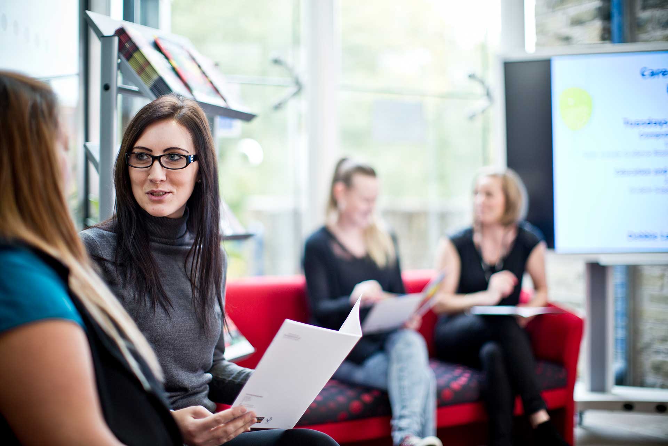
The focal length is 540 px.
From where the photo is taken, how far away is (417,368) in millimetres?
2053

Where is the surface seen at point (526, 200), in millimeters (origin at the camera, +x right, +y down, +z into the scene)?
(952, -109, 2674)

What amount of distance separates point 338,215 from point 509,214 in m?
0.83

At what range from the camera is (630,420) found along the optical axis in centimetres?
282

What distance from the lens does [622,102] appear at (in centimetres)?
256

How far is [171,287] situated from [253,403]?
364mm

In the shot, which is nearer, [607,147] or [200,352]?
[200,352]

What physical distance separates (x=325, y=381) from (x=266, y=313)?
3.94ft

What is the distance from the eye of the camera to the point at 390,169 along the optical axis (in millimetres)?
3418

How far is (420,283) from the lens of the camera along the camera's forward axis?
274cm

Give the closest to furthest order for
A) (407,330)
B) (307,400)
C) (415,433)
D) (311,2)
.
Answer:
1. (307,400)
2. (415,433)
3. (407,330)
4. (311,2)

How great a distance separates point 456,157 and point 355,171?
4.58 feet

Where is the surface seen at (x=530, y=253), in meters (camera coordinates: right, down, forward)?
(0.95, 0.15, 2.60)

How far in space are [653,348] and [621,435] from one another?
64 cm

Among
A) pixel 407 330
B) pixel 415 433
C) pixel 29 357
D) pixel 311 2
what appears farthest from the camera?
pixel 311 2

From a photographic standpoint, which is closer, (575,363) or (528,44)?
(575,363)

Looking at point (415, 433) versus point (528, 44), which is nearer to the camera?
point (415, 433)

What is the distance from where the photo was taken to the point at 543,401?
213cm

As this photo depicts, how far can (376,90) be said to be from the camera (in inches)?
130

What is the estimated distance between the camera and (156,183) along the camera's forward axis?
1.26m

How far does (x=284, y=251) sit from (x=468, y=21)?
1.88 metres

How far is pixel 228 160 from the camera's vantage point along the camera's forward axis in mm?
3150

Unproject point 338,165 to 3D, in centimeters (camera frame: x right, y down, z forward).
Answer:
(2, -26, 250)
